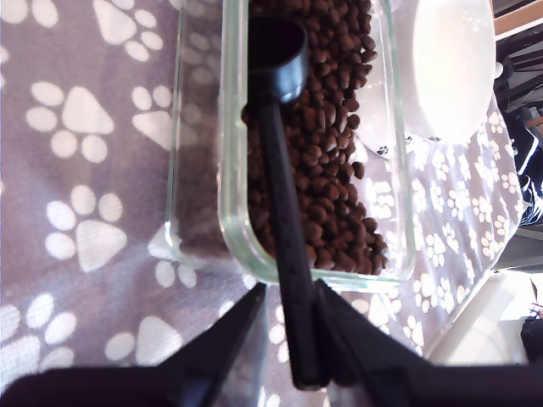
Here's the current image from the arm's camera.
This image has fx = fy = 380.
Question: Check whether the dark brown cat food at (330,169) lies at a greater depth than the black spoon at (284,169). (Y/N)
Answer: Y

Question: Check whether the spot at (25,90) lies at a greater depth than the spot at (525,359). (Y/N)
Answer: N

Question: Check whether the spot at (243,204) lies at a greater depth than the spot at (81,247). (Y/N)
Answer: N

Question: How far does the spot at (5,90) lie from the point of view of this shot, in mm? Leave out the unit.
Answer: 137

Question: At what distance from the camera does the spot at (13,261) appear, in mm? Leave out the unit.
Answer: 128

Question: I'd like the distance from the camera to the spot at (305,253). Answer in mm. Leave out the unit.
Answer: 118

